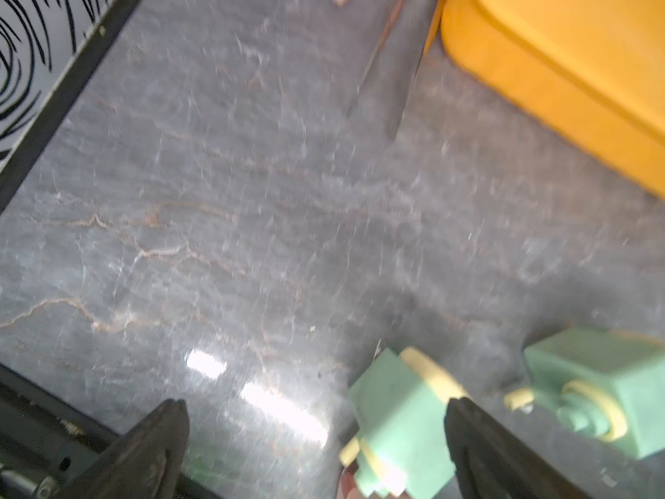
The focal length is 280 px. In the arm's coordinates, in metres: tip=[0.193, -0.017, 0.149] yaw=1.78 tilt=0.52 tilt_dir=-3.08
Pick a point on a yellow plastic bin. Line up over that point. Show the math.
Yellow plastic bin: pixel (606, 66)
Going straight down, the gripper lands at: (300, 323)
Error right in the picture ~ 0.210 m
Error up in the picture ~ 0.173 m
Picture right, in the arm's axes = (cos(yaw), sin(yaw)) = (cos(1.78), sin(1.78)) = (-0.208, 0.978)
Picture up, in the arm's axes = (-sin(yaw), cos(yaw)) = (-0.978, -0.208)
Move = error right * picture right + error up * picture up = 0.210 * (-0.208, 0.978) + 0.173 * (-0.978, -0.208) = (-0.213, 0.169) m
New position = tip + move = (0.193, -0.017) + (-0.213, 0.169) = (-0.020, 0.152) m
Length of the move = sqrt((-0.213)**2 + 0.169**2) = 0.272 m
Lined up before moving (within 0.02 m)? 0.272 >= 0.02, so no
